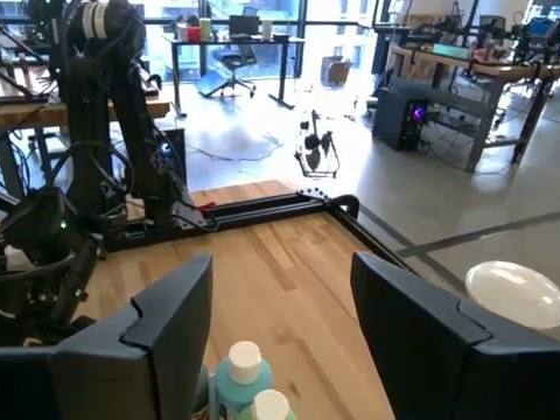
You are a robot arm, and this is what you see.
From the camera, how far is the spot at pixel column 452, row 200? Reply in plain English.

I'd estimate 9.3 ft.

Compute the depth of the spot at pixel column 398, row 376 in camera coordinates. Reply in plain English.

The camera is 0.3 ft from the spot at pixel column 398, row 376.

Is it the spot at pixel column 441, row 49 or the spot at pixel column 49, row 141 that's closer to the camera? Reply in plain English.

Closer: the spot at pixel column 49, row 141

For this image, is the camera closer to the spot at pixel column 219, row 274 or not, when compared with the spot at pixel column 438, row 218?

Yes

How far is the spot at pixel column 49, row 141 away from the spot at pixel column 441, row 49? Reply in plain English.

The distance is about 10.8 ft.

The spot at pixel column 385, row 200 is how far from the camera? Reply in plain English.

9.0 ft from the camera.

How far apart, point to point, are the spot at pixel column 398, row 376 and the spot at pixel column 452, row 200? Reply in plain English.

The distance is about 9.8 ft.

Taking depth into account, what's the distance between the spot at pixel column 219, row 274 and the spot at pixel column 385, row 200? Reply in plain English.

Roughly 7.5 ft.

